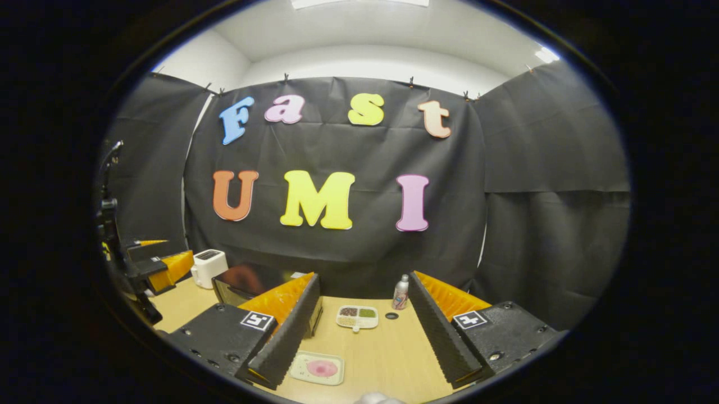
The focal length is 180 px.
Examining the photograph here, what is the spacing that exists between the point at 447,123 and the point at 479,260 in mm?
928

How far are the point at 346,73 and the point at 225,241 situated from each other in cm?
137.0

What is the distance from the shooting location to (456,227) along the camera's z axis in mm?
840

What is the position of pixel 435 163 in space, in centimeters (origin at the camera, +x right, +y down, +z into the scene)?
(37.8, -25.0, 82.9)

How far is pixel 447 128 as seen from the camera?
83.4 centimetres

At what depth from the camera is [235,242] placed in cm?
77.4

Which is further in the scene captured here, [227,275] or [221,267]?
[221,267]

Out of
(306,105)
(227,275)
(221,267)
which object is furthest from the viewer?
(306,105)

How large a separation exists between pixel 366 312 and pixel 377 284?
9.77 inches

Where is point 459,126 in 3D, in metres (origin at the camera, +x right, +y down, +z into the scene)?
(0.569, -0.524, 0.819)

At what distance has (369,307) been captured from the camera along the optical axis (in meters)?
0.63

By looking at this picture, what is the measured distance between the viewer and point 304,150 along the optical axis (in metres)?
0.82

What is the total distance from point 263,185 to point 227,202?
0.26m

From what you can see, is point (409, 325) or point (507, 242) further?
point (507, 242)

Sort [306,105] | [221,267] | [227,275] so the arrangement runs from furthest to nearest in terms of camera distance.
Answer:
[306,105]
[221,267]
[227,275]

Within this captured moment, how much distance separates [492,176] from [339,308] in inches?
41.02

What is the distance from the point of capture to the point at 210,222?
2.495ft

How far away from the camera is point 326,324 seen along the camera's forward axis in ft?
1.69

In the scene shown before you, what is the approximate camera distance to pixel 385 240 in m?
0.83

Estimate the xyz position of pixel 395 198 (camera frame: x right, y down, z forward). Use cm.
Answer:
(16.7, -4.0, 84.1)

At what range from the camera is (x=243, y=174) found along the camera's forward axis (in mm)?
770

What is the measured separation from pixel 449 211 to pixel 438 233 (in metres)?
0.14

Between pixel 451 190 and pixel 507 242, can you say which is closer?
pixel 507 242
